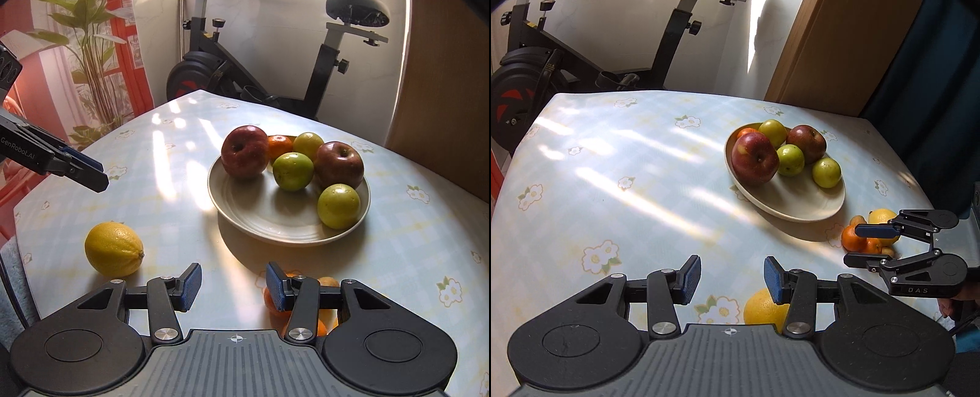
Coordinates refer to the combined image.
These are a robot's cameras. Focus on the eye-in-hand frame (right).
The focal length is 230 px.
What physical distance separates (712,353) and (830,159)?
0.333m

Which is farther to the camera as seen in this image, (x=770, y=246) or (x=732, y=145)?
(x=732, y=145)

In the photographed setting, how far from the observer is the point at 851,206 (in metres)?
0.343

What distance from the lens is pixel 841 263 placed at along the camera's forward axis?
0.902 feet

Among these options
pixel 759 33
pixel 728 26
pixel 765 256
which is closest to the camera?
pixel 765 256

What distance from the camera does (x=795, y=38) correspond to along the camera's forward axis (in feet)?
1.315

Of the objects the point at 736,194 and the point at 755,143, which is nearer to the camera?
the point at 755,143

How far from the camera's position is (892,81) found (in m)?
0.479

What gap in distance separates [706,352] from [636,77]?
2.056 ft

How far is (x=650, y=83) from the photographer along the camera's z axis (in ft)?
2.202

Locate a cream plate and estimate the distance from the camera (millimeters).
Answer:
(800,209), 304 millimeters

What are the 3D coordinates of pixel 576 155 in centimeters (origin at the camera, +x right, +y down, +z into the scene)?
(-22.3, -7.1, 26.7)

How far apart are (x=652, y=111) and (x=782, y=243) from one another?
30.7cm

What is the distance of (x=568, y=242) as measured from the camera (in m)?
0.201

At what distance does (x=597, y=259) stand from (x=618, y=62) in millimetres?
962

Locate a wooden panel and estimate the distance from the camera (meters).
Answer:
(837, 51), 0.410 meters

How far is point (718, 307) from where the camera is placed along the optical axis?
21.0cm

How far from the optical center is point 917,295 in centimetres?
14.1

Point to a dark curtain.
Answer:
[933, 76]

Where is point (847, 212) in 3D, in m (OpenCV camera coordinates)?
(0.185, 0.011, 0.331)
